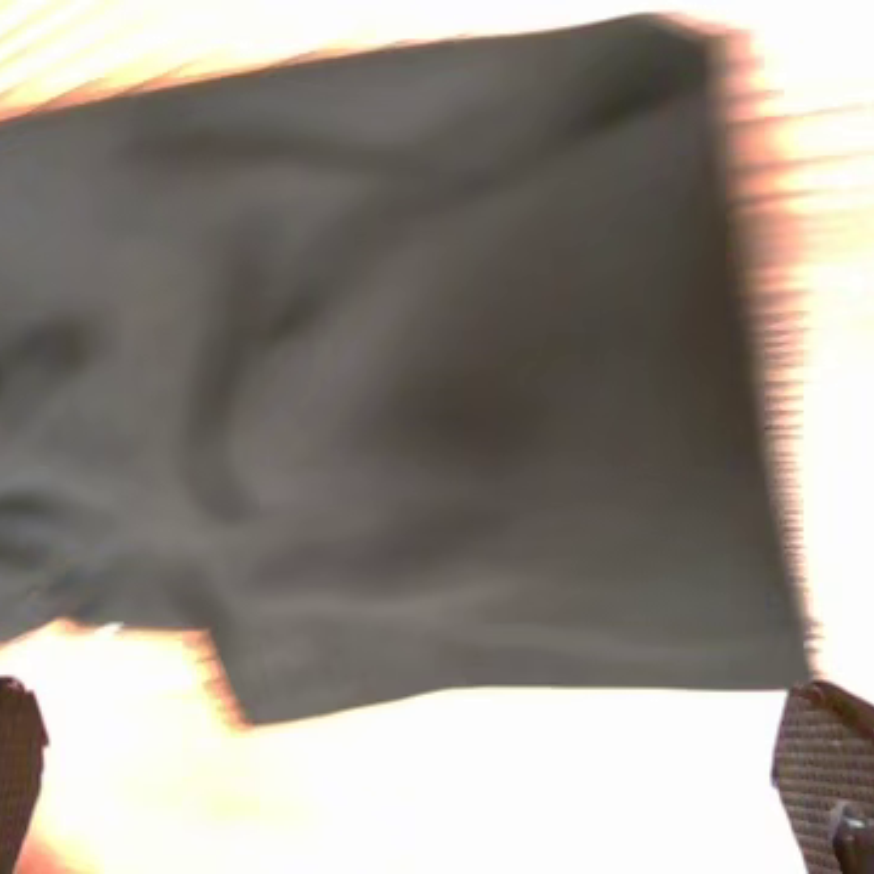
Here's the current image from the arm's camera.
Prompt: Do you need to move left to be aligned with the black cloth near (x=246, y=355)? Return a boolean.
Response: True

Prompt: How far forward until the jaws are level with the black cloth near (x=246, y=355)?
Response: About 158 millimetres.

